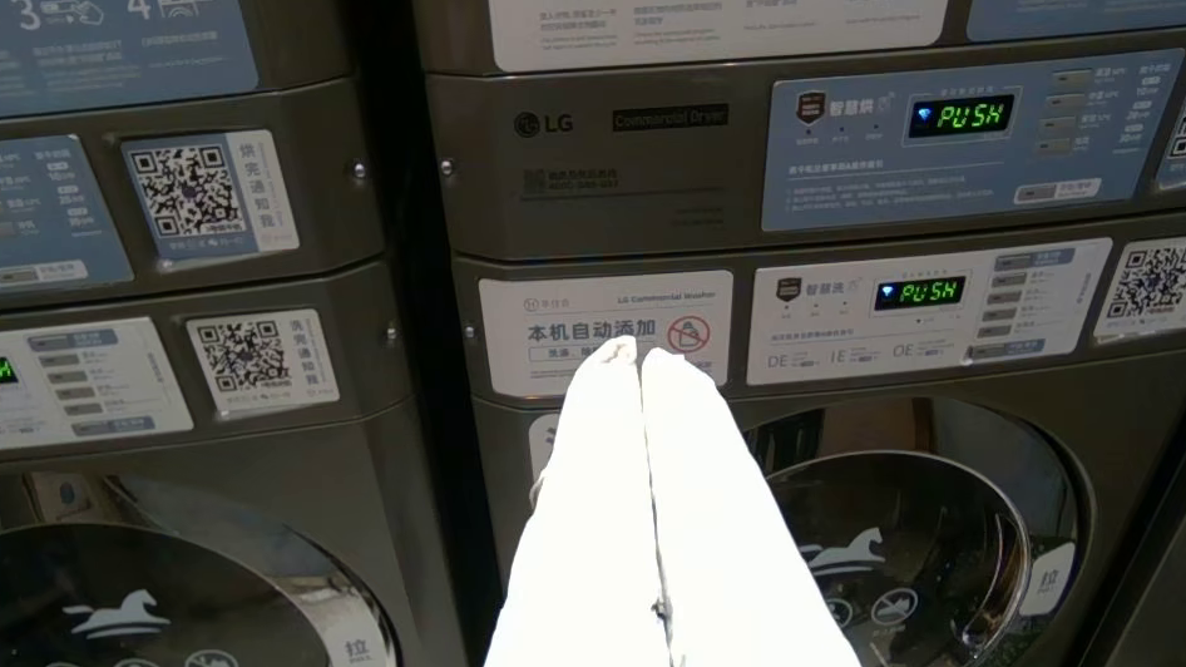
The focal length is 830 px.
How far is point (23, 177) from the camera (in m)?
0.539
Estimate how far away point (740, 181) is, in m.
0.571
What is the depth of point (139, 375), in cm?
63.7
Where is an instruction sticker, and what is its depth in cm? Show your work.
Pixel: (554, 320)
Edge pixels: (487, 338), (730, 329)
Apparent size = sqrt((730 - 487)**2 + (338 - 329)**2) = 243 px
Physical size ~ 19.0 cm
Depth = focal length * physical size / apparent size = 830 * 19.0 / 243 = 64.9 cm
